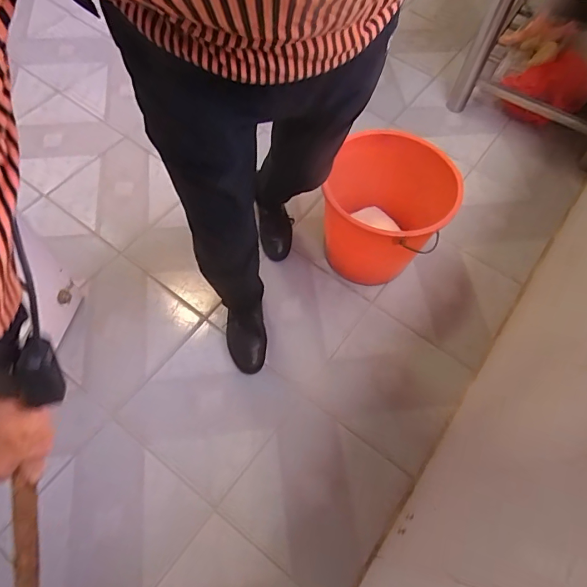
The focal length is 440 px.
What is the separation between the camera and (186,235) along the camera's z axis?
1265mm

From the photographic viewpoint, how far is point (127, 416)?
100.6 centimetres

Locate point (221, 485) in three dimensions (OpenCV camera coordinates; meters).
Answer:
(-0.156, 0.417, 0.951)

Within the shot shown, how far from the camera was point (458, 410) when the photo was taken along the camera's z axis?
1.021 meters

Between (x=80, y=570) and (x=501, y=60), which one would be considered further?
(x=501, y=60)

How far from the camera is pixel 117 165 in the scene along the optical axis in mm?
1444

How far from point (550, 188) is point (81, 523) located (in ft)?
5.161

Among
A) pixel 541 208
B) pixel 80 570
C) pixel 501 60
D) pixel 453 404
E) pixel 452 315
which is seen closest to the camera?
pixel 80 570

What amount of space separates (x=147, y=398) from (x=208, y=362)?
0.162 metres

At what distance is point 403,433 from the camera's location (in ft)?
3.293

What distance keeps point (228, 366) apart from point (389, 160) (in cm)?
69.7

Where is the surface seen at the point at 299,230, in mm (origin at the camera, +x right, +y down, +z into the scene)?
(19, -183, 1285)

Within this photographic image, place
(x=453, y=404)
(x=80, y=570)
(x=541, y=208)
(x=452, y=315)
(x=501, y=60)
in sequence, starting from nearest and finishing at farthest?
(x=80, y=570) → (x=453, y=404) → (x=452, y=315) → (x=541, y=208) → (x=501, y=60)

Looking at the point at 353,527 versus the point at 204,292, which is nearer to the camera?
the point at 353,527

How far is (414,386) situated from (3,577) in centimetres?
95.3

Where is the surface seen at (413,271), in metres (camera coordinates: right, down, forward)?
(0.334, -0.061, 1.220)

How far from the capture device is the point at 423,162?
1117 millimetres

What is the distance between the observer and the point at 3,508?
0.917 meters

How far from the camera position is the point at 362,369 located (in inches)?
42.31

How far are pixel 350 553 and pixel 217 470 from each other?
32.4cm

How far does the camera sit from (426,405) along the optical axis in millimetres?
1033

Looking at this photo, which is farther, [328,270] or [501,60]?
[501,60]

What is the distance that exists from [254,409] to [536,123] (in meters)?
1.351
